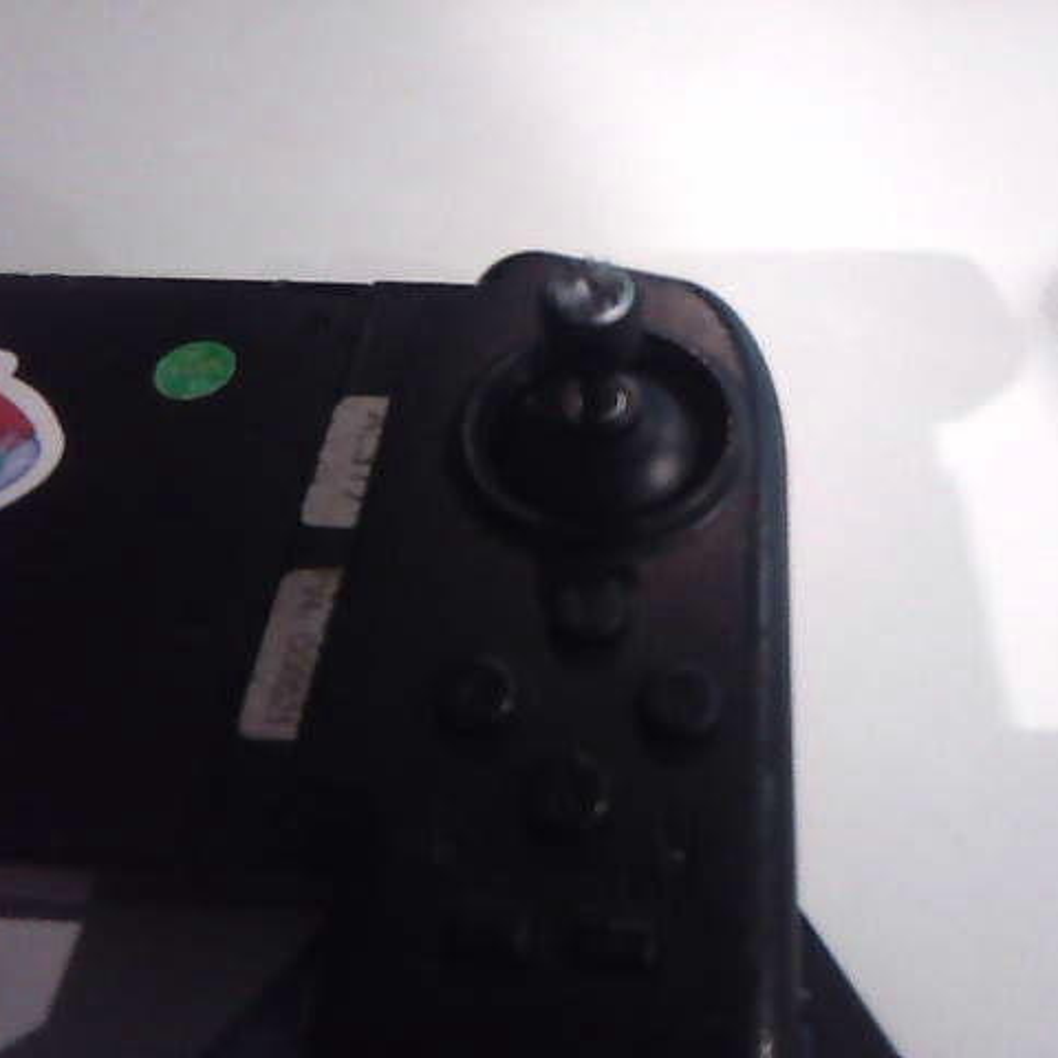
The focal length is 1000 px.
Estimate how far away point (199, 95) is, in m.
0.201
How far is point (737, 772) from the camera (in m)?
0.085
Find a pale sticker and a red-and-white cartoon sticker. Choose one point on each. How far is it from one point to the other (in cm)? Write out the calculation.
Pale sticker: at (294, 633), depth ≈ 10.4 cm
Red-and-white cartoon sticker: at (1, 424), depth ≈ 12.2 cm
Gap across the image ≈ 4.8 cm
Depth gap = 12.2 - 10.4 = 1.8 cm
Distance = sqrt(gap across the image^2 + depth gap^2) = sqrt(4.8^2 + 1.8^2) = 5.1 cm
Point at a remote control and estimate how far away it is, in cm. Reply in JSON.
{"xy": [373, 596], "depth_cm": 9.7}
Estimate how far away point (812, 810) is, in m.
0.124
